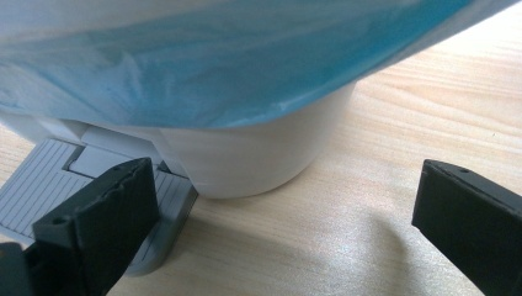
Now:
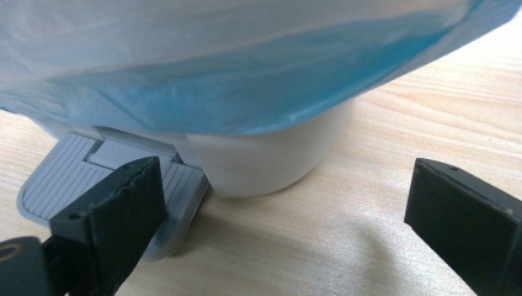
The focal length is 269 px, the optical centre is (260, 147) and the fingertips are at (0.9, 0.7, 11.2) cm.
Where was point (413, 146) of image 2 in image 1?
[413, 141]
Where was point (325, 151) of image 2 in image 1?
[320, 146]
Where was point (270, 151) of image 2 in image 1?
[259, 148]
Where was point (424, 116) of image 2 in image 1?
[424, 110]
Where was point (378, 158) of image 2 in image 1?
[377, 155]
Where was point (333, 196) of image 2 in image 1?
[329, 197]
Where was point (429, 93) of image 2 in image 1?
[428, 85]
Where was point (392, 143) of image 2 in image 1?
[391, 139]
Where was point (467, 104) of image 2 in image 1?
[468, 97]
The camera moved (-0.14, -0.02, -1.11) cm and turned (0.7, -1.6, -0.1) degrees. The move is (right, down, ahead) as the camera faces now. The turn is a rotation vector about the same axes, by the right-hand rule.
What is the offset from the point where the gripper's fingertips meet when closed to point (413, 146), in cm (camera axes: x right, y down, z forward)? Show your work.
In image 1: (413, 141)
Lens distortion: small
Corrected for the turn = (413, 141) rotated by (-0.7, 1.6, 0.1) degrees = (423, 144)
Shift in x = 423 − 413 = 10 px
Pixels from centre = 423 − 260 = 163 px
Depth = (focal length × move right − pixels from centre × move ahead) ÷ shift = (269 × (-0.14) − 163 × (-1.11)) ÷ 10 = (-37.66 − (-180.93)) ÷ 10 = 143.27 ÷ 10 = 14.3 cm
Right of the camera = (x − centre x) × depth ÷ focal length = (413 − 260) × 14.3 ÷ 269 = 8.1 cm
Down from the camera = (y − centre y) × depth ÷ focal length = (146 − 147) × 14.3 ÷ 269 = -0.1 cm
Offset = (right, down, depth) − fingertips = (8.1, -0.1, 14.3) − (0.9, 0.7, 11.2) = (7.2, -0.8, 3.1) cm
Between the fingers? no
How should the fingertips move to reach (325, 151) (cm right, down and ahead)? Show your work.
In image 1: (320, 146)
Lens distortion: small
Corrected for the turn = (320, 146) rotated by (-0.7, 1.6, 0.1) degrees = (328, 149)
Shift in x = 328 − 325 = 3 px, too small to triangulate
Depth by eye ≈ 12.6 cm
Right of the camera = (x − centre x) × depth ÷ focal length = (325 − 260) × 12.6 ÷ 269 = 3.0 cm
Down from the camera = (y − centre y) × depth ÷ focal length = (151 − 147) × 12.6 ÷ 269 = 0.2 cm
Offset = (right, down, depth) − fingertips = (3.0, 0.2, 12.6) − (0.9, 0.7, 11.2) = (2.1, -0.5, 1.4) cm
Between the fingers? maybe
